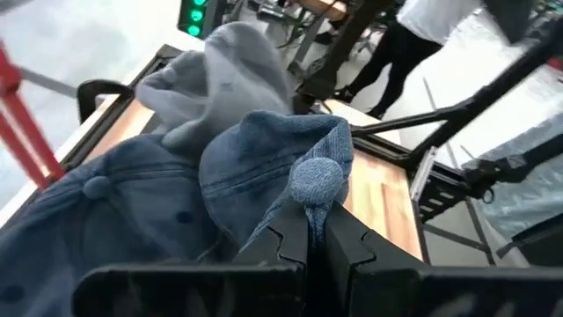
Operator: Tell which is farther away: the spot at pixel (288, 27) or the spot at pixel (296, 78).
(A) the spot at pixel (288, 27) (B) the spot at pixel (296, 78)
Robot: A
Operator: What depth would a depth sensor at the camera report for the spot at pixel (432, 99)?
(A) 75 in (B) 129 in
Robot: B
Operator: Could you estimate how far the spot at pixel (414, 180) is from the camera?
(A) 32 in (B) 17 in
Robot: A
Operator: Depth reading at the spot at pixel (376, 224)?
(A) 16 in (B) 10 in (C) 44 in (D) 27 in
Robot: D
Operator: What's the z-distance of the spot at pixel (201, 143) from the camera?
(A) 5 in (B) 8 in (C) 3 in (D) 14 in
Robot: B
